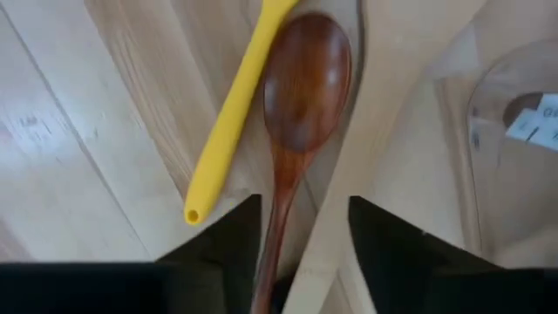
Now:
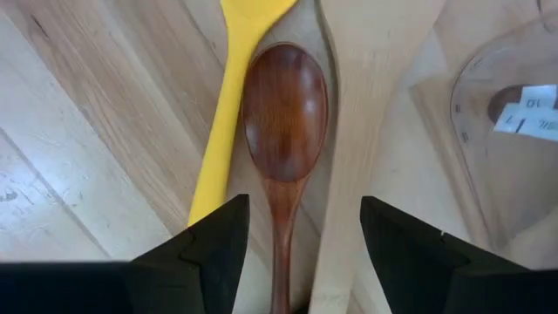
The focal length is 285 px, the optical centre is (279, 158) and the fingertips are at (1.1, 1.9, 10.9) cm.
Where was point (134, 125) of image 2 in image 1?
[156, 72]
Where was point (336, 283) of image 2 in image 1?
[324, 260]
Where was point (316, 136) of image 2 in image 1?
[333, 110]
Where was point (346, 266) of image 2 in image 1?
[336, 245]
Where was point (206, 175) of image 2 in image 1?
[218, 133]
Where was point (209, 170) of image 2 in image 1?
[222, 128]
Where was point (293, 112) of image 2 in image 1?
[314, 82]
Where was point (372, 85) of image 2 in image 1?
[398, 68]
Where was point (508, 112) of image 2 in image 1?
[524, 118]
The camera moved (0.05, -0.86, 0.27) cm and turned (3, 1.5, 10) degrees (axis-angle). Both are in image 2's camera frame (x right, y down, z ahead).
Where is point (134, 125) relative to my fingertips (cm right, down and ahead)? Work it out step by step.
Same point in image 1: (156, 72)
Lens distortion: small
Without the rotation = (156, 72) rotated by (-3, -1.5, -10) degrees = (137, 110)
Shift in y = 110 - 125 = -15 px
Pixels from centre = 110 - 158 = -48 px
Depth = (focal length * move down - pixels from centre * move ahead) / shift = (285 * (-0.86) - (-48) * 0.27) / (-15) = (-245.1 - (-12.96)) / (-15) = -232.14 / (-15) = 15.5 cm
Right of the camera = (x - centre x) * depth / focal length = (134 - 279) * 15.5 / 285 = -7.9 cm
Down from the camera = (y - centre y) * depth / focal length = (125 - 158) * 15.5 / 285 = -1.8 cm
From the fingertips = (right, down, depth) - fingertips = (-7.9, -1.8, 15.5) - (1.1, 1.9, 10.9) = (-9.0, -3.7, 4.6) cm
Between the fingers? no
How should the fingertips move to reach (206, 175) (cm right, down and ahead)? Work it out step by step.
Same point in image 1: (218, 133)
Lens distortion: small
Without the rotation = (218, 133) rotated by (-3, -1.5, -10) degrees = (208, 159)
Shift in y = 159 - 175 = -16 px
Pixels from centre = 159 - 158 = 1 px
Depth = (focal length * move down - pixels from centre * move ahead) / shift = (285 * (-0.86) - 1 * 0.27) / (-16) = (-245.1 - 0.27) / (-16) = -245.37 / (-16) = 15.3 cm
Right of the camera = (x - centre x) * depth / focal length = (206 - 279) * 15.3 / 285 = -3.9 cm
Down from the camera = (y - centre y) * depth / focal length = (175 - 158) * 15.3 / 285 = 0.9 cm
From the fingertips = (right, down, depth) - fingertips = (-3.9, 0.9, 15.3) - (1.1, 1.9, 10.9) = (-5.0, -1.0, 4.4) cm
Between the fingers? no
